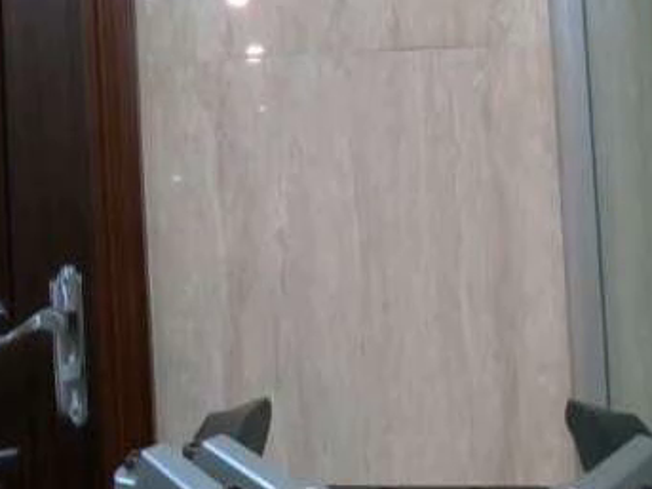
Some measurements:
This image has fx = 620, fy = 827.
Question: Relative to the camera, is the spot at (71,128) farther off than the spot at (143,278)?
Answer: yes

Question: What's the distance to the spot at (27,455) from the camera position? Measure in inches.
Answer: 31.3 inches

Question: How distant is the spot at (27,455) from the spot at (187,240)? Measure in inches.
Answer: 11.6 inches

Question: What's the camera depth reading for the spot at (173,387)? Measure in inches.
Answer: 28.2 inches

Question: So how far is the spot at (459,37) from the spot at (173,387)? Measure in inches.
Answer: 17.8 inches

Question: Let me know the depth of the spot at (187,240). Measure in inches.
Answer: 28.3 inches

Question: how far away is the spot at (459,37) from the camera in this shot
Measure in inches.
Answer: 29.0 inches

